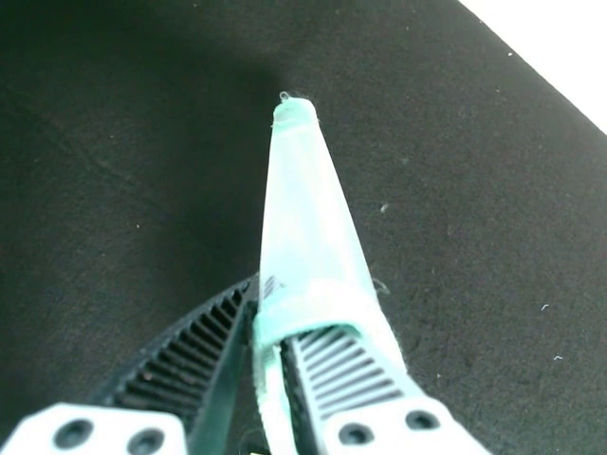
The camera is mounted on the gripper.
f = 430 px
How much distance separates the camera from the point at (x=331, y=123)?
31.2 centimeters
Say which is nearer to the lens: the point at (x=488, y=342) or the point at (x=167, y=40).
the point at (x=167, y=40)
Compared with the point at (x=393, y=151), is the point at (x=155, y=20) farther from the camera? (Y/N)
N
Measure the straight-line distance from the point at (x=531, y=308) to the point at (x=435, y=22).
23.7 centimeters
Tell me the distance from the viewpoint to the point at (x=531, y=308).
34.8 centimeters
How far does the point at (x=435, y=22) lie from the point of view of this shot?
32.9 centimeters
